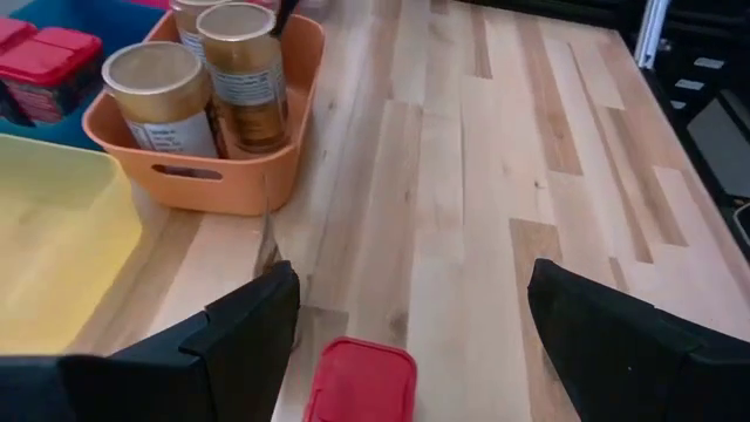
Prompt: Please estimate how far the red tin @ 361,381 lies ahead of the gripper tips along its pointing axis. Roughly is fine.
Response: 43 millimetres

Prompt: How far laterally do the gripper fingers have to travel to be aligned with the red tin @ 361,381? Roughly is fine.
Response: left 18 millimetres

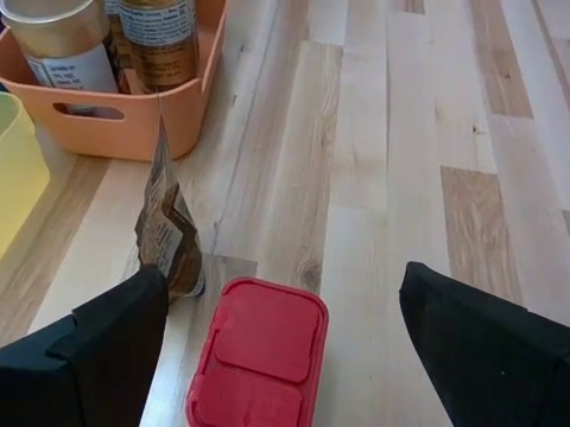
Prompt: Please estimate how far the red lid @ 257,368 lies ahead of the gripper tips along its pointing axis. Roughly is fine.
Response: 26 millimetres

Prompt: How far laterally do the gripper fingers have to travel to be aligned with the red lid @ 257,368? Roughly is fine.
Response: left 7 millimetres

